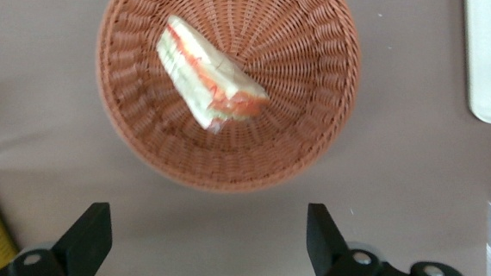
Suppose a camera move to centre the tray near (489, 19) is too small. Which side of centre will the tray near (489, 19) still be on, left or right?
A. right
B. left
A
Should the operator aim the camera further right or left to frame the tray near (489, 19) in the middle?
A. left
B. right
B
